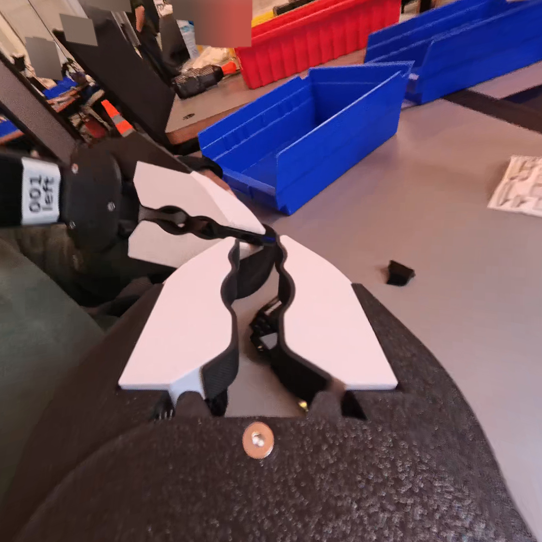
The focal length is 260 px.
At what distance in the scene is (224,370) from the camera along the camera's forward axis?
0.07 meters

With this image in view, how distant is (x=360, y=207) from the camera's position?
36.0 cm

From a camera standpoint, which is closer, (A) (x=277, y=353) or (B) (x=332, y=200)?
(A) (x=277, y=353)

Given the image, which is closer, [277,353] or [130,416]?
[130,416]

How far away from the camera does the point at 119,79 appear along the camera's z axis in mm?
821

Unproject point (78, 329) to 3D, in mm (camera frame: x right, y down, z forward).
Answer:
(-176, 53, 233)

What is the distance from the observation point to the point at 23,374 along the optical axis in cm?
17.8

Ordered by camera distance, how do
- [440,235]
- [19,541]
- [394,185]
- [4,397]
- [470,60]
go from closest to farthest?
1. [19,541]
2. [4,397]
3. [440,235]
4. [394,185]
5. [470,60]

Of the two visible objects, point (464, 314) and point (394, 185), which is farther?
point (394, 185)

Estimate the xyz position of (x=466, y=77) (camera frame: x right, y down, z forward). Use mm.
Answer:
(355, -355, 478)

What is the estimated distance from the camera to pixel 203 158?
0.22 m

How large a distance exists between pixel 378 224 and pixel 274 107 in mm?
331

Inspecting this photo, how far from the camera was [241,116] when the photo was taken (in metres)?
0.46

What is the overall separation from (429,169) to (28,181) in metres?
0.44

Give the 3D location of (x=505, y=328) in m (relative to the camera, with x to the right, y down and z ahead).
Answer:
(0.187, 0.045, 0.224)

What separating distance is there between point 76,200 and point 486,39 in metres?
0.65

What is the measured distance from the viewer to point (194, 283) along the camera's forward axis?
94 millimetres

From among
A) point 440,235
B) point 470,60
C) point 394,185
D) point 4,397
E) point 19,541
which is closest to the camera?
point 19,541

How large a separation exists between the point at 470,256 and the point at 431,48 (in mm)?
381

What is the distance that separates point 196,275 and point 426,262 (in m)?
0.26

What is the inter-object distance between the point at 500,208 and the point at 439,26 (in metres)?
0.56

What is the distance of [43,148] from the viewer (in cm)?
49.1

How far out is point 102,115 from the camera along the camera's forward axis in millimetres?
3531
